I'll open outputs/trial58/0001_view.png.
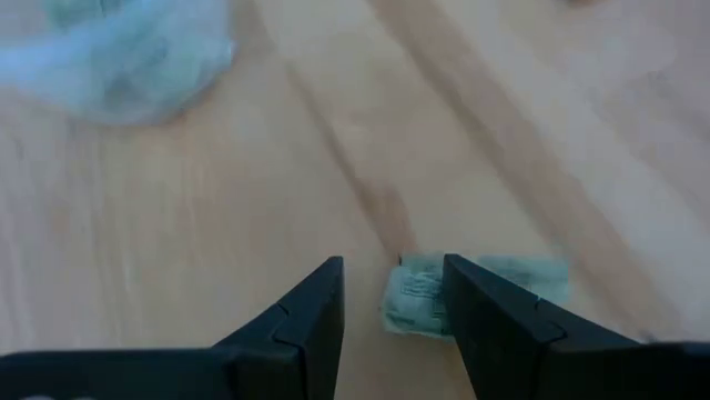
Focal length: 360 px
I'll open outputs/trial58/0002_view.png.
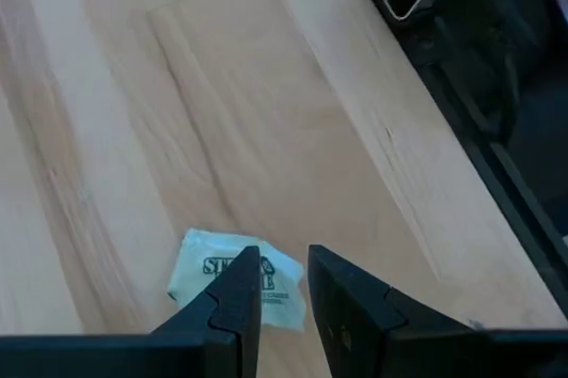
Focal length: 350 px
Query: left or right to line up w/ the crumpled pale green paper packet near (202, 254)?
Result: left
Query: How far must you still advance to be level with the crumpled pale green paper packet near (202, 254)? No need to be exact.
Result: approx. 3 cm
